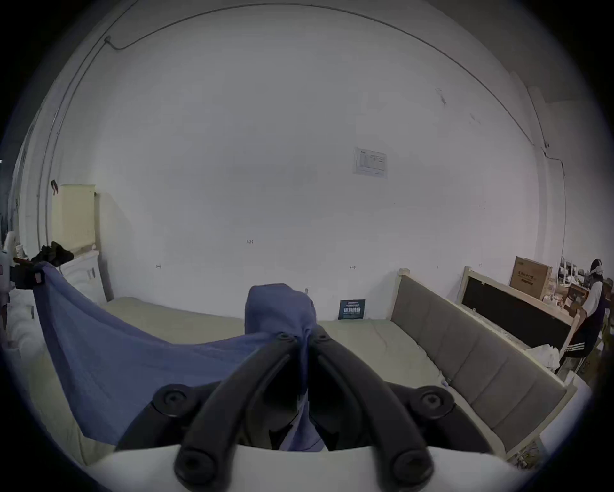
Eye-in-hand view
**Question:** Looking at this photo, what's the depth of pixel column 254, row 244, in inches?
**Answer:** I'd say 38.4 in.

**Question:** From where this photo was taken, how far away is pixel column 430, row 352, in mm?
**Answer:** I'd estimate 640 mm.

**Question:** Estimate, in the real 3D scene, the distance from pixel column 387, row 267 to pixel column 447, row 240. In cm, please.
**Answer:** It comes to 58.2 cm.

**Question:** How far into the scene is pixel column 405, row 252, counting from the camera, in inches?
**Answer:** The depth is 42.9 in.

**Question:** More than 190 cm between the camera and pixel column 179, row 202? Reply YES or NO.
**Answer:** NO

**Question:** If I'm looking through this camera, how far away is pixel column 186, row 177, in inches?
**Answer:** About 33.8 in.

